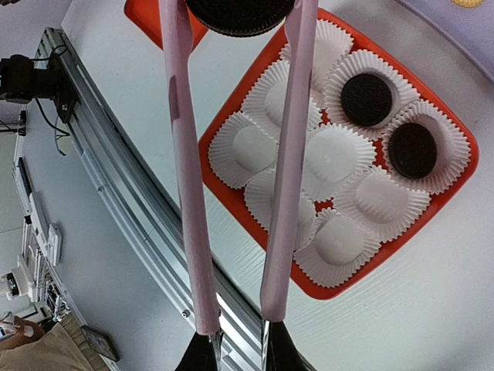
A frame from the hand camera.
Input: Find the true width of the white paper cup located at (242,151).
Output: I'd estimate 55 mm.
Input: Given the black round sandwich cookie located at (366,94) and the white paper cup located at (242,151), return the one farther from the camera.
Output: Probably the white paper cup.
